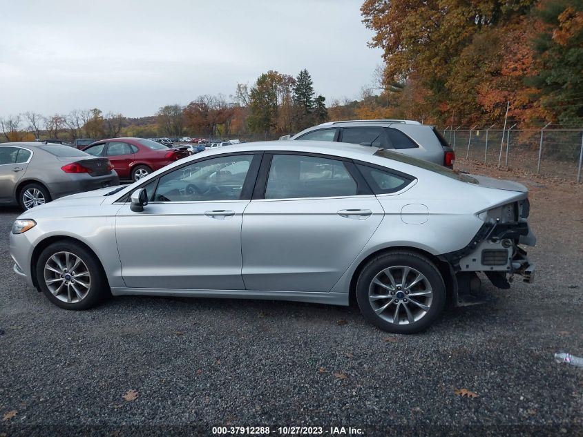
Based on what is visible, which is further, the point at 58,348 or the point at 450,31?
the point at 450,31

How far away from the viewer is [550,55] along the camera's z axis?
19509 millimetres

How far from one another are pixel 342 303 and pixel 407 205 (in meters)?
0.99

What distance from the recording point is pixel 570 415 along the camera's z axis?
2640mm

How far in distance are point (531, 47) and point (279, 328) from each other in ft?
73.9

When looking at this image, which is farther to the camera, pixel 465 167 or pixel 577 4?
pixel 465 167

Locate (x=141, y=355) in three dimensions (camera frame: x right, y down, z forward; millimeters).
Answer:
(-1153, 1055, 3450)

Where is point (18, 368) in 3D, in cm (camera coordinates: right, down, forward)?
(-199, 110, 328)

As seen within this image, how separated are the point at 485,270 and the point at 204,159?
258 centimetres

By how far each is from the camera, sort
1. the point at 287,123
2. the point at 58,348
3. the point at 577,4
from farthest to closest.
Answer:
1. the point at 287,123
2. the point at 577,4
3. the point at 58,348

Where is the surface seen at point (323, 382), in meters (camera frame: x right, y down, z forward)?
(0.22, 1.11, 3.04)

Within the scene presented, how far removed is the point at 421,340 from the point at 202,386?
1.75m

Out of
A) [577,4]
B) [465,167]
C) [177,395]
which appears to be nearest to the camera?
[177,395]

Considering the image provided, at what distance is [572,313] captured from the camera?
4.06 metres

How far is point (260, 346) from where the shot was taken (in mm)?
3570

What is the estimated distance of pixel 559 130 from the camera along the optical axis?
47.1ft

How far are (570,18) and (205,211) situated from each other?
801 inches

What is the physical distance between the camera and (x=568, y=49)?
19.0 meters

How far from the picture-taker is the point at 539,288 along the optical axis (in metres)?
4.68

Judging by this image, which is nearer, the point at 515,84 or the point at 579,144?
the point at 579,144

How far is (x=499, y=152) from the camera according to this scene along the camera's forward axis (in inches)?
807

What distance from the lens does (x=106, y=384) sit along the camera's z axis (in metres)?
3.08

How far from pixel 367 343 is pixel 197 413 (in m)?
1.45
